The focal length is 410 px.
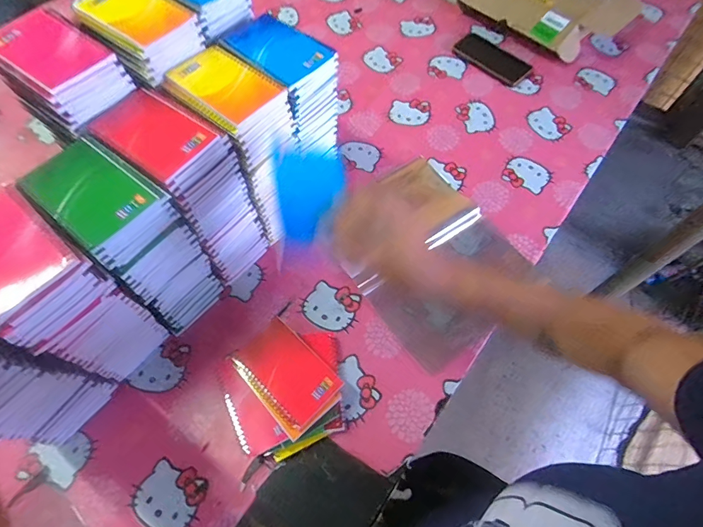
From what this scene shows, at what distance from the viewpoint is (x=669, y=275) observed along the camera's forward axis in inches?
68.52

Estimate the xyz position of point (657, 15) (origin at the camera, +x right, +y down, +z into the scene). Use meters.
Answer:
(0.767, -0.622, 1.033)

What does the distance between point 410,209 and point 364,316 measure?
0.722ft

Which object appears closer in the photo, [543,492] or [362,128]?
[543,492]

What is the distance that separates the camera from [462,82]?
87.9 centimetres

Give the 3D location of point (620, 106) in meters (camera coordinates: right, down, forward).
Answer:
(0.562, -0.328, 0.863)

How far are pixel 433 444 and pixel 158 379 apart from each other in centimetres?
107.5

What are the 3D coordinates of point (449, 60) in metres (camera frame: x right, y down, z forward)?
(0.213, -0.438, 0.891)

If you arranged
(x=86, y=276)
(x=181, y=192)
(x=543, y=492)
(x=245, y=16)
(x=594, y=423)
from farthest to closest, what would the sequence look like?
(x=594, y=423) → (x=245, y=16) → (x=181, y=192) → (x=86, y=276) → (x=543, y=492)

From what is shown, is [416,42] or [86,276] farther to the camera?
[416,42]

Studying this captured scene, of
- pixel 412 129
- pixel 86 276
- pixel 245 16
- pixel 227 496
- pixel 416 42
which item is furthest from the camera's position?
pixel 416 42

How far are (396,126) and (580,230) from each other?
1.31 meters

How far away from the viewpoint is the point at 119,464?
0.53m

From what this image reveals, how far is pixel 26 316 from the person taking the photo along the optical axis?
37.0cm

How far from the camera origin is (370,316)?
24.56 inches

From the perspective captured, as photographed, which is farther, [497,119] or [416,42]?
[416,42]

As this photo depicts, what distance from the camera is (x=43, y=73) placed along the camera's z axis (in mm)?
447

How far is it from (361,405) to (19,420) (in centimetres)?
39.6

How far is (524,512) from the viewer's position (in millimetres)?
272

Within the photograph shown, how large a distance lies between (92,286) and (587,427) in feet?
5.09

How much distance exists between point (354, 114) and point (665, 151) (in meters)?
1.21

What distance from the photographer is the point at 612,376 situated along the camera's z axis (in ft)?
1.37

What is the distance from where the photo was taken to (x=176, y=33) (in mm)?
496
